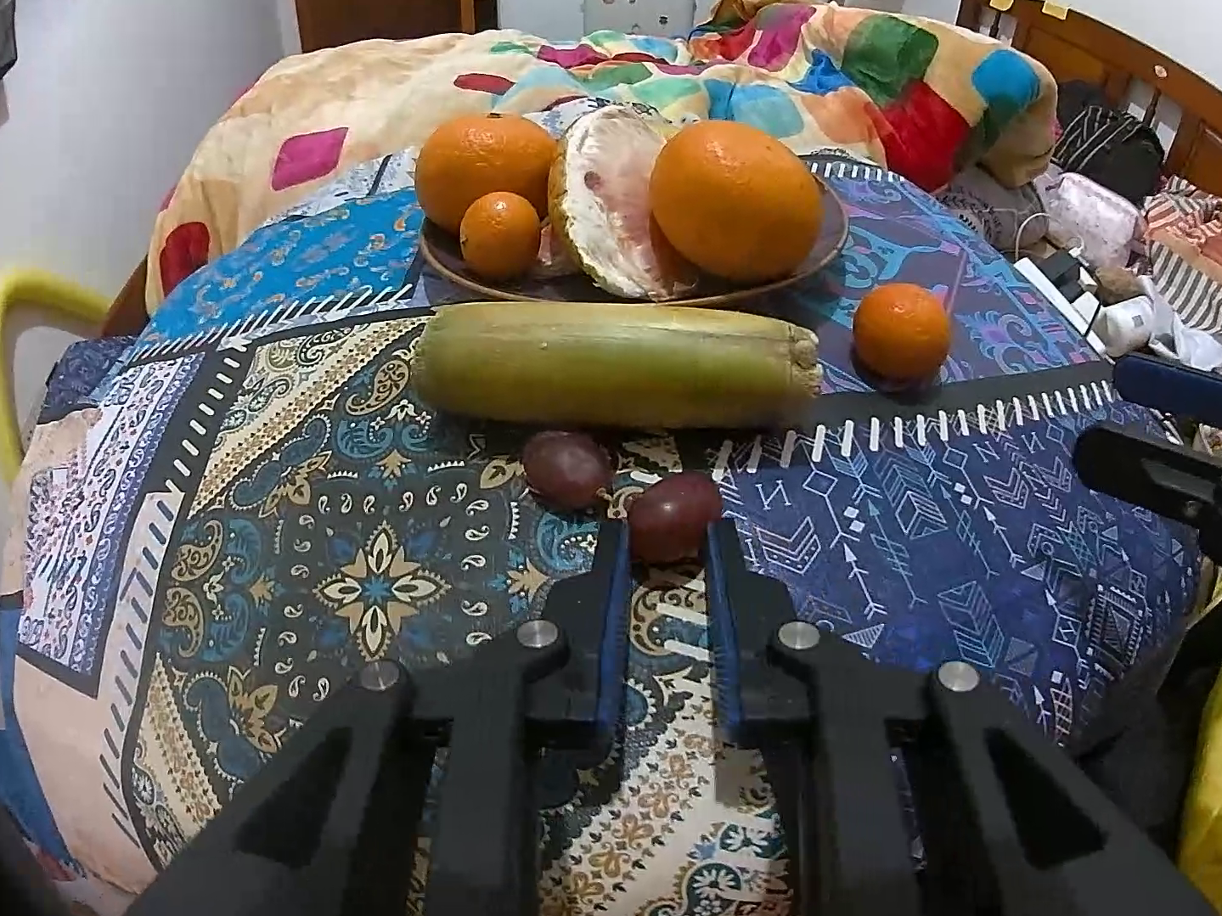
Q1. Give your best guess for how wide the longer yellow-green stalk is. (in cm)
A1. 3.3 centimetres

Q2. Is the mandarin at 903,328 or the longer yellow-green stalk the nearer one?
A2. the longer yellow-green stalk

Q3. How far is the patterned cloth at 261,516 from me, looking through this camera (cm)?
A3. 12.6 centimetres

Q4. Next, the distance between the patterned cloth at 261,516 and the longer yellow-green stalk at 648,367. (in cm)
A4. 13.3 centimetres

